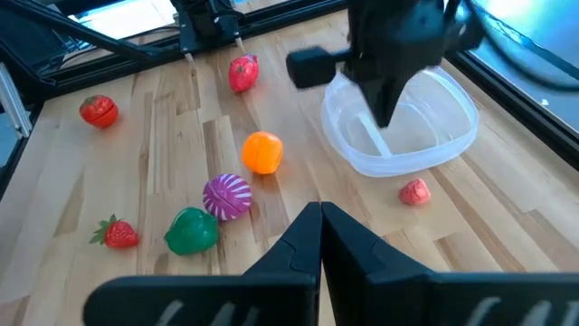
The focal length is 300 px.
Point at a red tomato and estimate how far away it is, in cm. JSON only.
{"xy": [98, 110], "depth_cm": 47.7}
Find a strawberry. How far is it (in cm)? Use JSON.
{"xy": [118, 233], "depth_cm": 33.9}
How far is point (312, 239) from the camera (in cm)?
7.5
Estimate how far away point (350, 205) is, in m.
0.341
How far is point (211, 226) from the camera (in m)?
0.321
